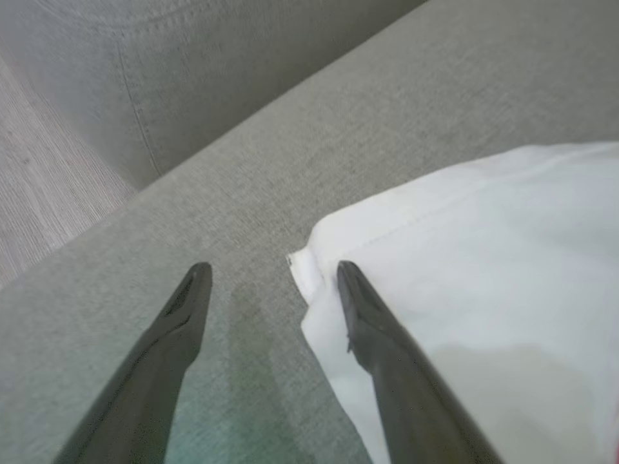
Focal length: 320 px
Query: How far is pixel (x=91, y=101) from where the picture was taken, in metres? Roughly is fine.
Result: 0.23 metres.
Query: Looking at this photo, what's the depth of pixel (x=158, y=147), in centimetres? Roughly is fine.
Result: 25 centimetres.
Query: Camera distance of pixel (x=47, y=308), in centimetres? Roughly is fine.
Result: 12 centimetres.
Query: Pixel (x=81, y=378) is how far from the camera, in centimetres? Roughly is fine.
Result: 11 centimetres.
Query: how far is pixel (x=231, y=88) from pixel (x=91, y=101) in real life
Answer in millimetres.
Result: 109 millimetres.
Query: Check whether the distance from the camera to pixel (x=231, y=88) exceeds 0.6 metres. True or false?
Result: False.
